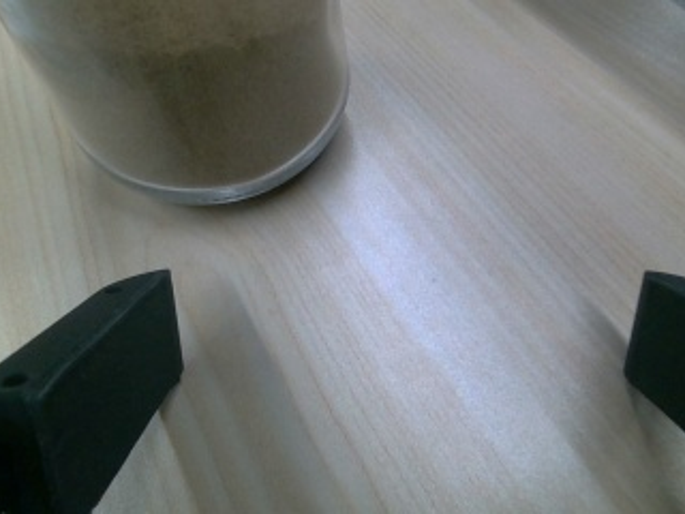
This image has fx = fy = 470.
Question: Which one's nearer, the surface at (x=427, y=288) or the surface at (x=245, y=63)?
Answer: The surface at (x=245, y=63), it seems.

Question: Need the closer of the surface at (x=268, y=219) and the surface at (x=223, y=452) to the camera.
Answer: The surface at (x=223, y=452) sits closer.

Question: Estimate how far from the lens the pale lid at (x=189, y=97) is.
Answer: Its depth is about 11 centimetres.

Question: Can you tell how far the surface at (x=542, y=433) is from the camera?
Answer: Roughly 11 centimetres.

